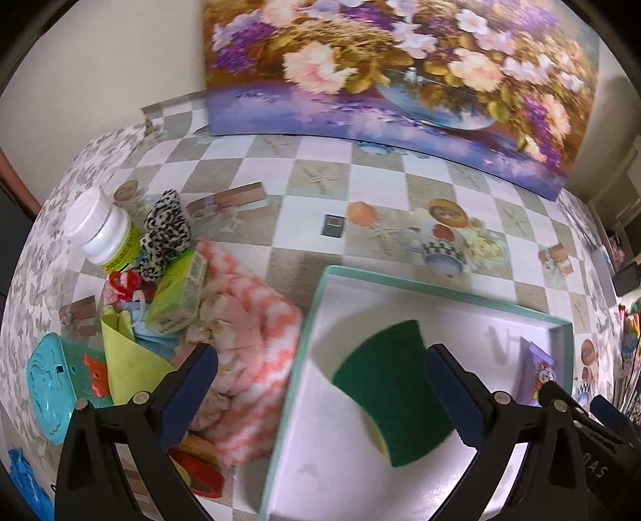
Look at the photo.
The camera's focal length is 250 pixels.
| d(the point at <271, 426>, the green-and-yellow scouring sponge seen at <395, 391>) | 9.1 cm |
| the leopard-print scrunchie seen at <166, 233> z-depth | 18.3 cm |
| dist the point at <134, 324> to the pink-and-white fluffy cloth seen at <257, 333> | 11.8 cm |
